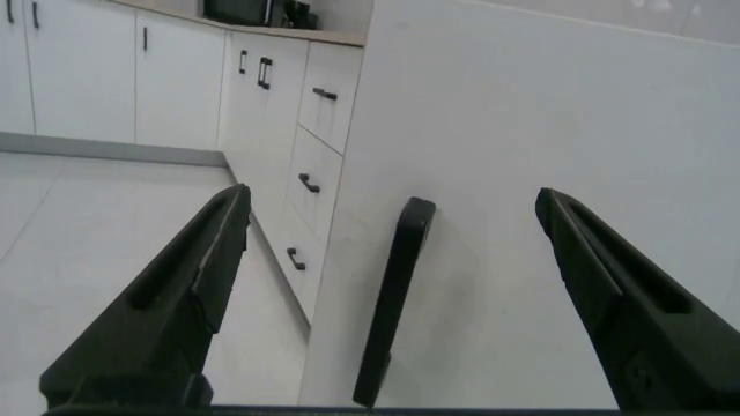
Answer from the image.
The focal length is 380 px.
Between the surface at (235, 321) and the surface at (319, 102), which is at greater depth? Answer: the surface at (235, 321)
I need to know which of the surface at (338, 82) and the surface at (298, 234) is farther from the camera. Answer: the surface at (298, 234)
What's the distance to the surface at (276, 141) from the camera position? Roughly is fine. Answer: 1274 mm
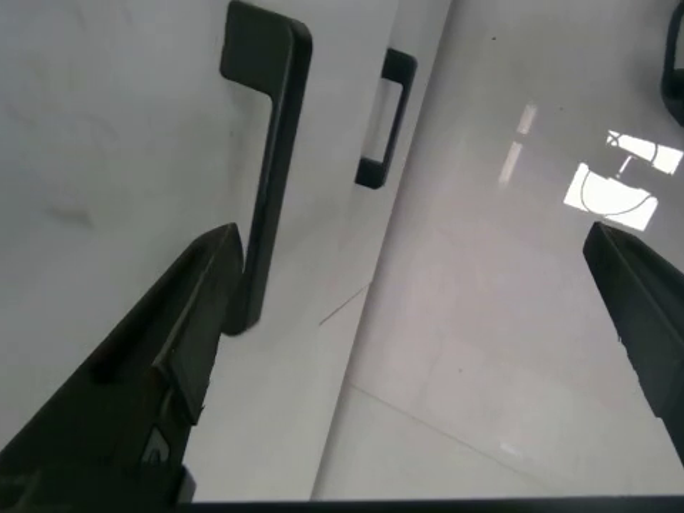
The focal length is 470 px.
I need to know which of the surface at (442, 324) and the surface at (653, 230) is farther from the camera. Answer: the surface at (442, 324)
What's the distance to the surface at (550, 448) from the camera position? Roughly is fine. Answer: 568 mm
